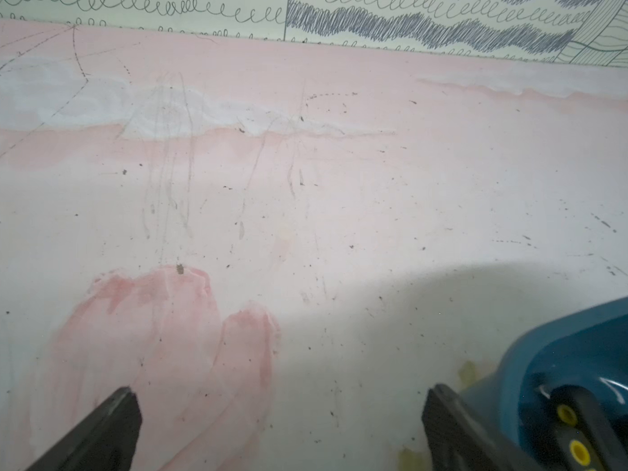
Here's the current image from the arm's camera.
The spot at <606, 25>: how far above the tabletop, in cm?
Around 3.3cm

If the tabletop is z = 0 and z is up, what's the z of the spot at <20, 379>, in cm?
Around 0.0cm

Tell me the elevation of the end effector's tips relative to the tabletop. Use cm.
Around 5.4cm

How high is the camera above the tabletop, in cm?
Around 16.0cm

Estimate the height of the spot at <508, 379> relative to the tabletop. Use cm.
Around 6.5cm

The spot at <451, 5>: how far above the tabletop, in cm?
Around 3.7cm

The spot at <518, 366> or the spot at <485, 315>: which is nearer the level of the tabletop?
The spot at <485, 315>

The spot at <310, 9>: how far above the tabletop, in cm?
Around 2.0cm

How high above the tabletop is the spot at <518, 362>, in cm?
Around 6.4cm

